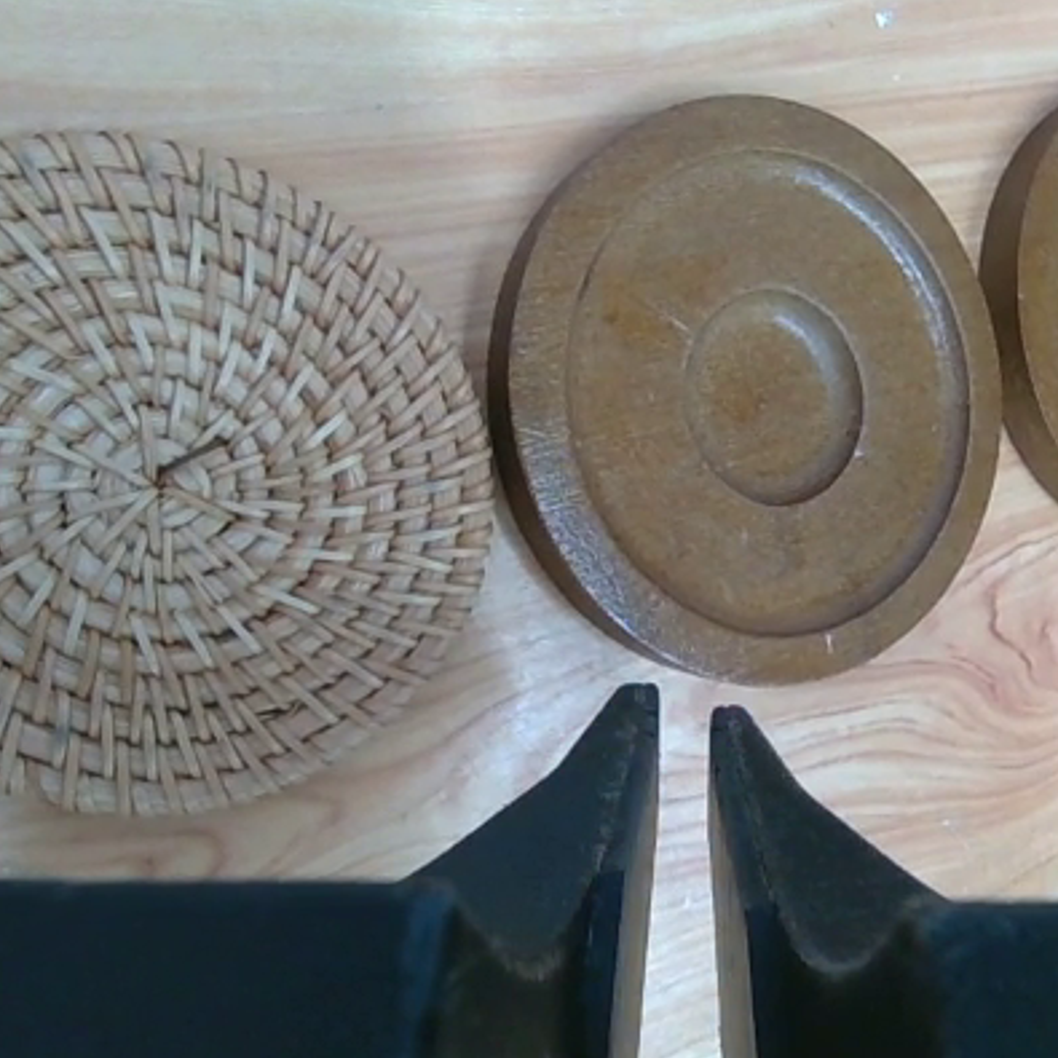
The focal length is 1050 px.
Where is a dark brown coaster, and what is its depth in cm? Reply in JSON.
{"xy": [748, 373], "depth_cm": 19.8}
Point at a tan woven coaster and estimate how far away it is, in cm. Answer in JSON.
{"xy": [151, 443], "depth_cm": 15.1}
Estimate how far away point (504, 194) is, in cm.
18.0
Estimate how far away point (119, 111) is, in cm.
15.2
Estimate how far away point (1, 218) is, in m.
0.143
